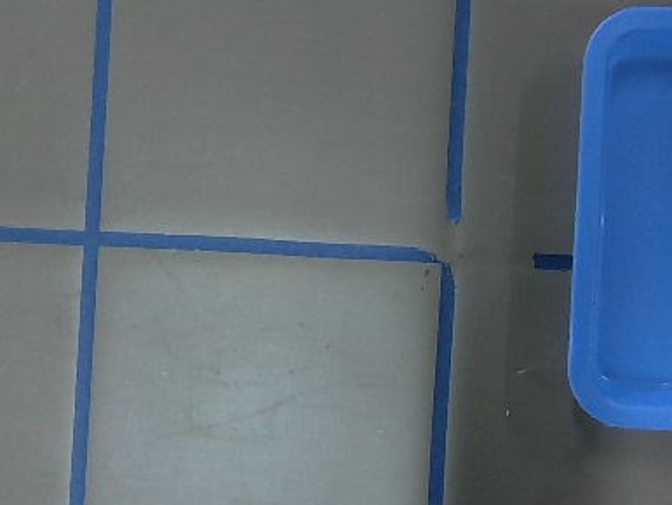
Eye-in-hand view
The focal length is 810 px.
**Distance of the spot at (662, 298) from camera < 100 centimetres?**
yes

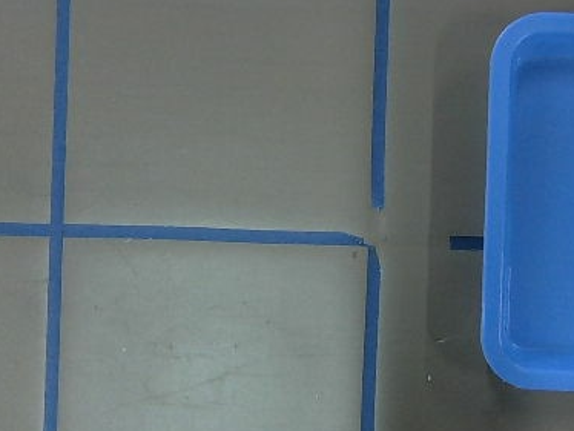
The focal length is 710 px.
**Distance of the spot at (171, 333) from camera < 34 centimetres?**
no

